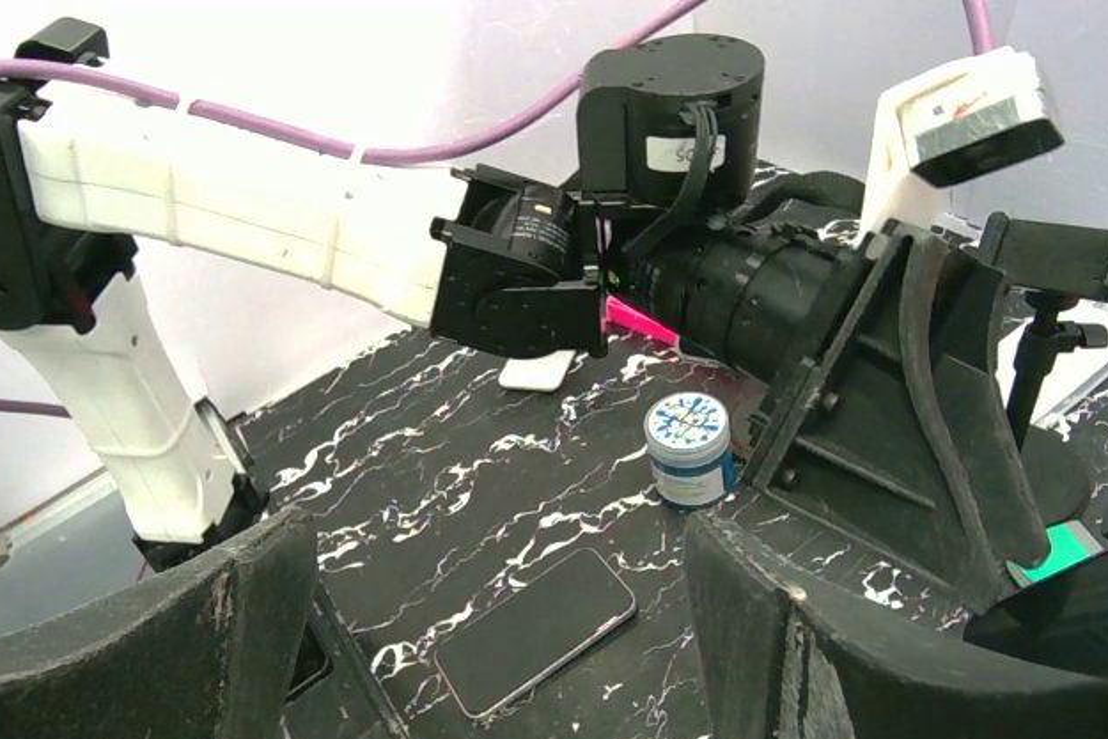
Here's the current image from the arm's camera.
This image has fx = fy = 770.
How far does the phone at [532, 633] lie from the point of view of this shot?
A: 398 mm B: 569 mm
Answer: B: 569 mm
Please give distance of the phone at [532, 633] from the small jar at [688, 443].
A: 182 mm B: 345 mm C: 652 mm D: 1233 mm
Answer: A: 182 mm
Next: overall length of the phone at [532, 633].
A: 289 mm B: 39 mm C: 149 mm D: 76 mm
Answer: C: 149 mm
